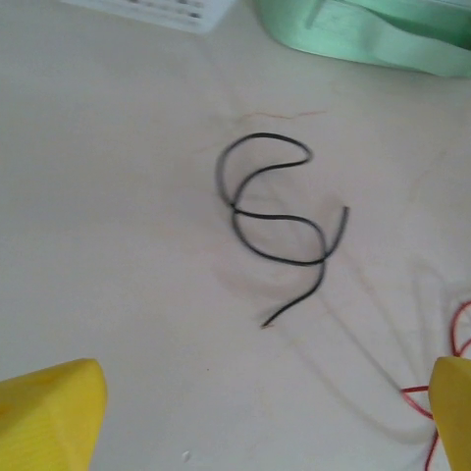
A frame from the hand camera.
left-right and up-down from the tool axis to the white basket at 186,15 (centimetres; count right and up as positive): (-5.7, 9.5)
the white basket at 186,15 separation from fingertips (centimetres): 27.4
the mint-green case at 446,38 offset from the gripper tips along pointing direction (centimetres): 28.2
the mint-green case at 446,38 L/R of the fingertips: right
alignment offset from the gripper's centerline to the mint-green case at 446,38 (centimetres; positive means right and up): (14.8, 8.1)
